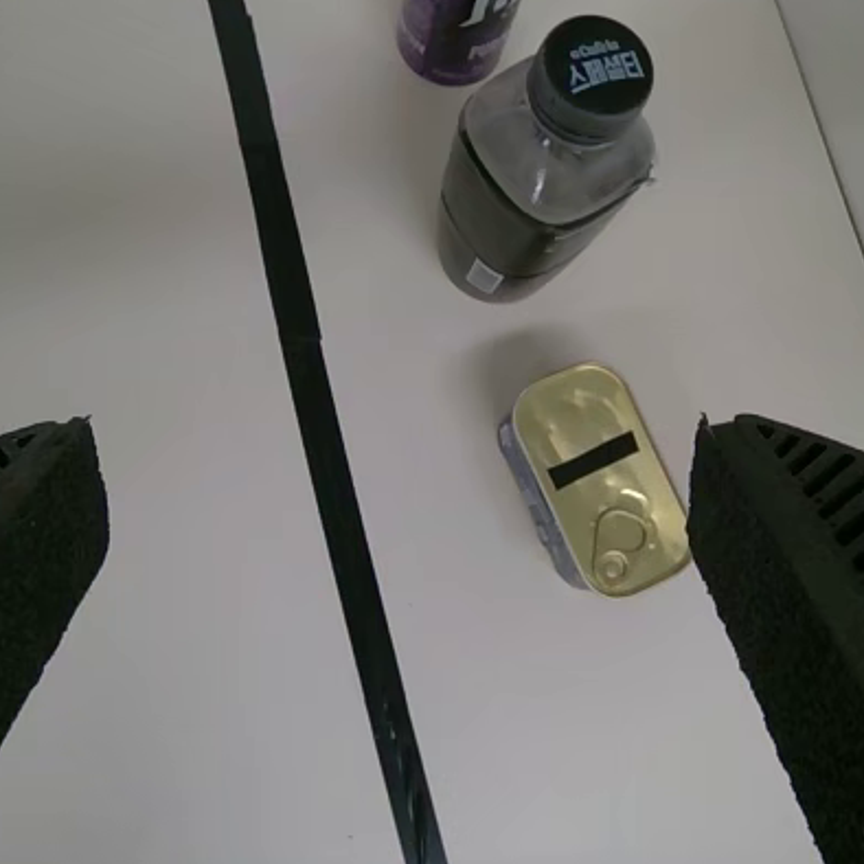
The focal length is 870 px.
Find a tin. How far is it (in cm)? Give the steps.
Pixel: (601, 487)
Opposite edges: (544, 377), (644, 589)
Size in pixels = sqrt((644 - 544)^2 + (589 - 377)^2) = 234 px
Actual size ≈ 10.1 cm
Distance from the camera = focal length * actual size / size in pixels = 870 * 10.1 / 234 = 37.6 cm
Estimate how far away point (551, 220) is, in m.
0.323
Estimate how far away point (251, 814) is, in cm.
36.7
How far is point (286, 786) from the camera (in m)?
0.371
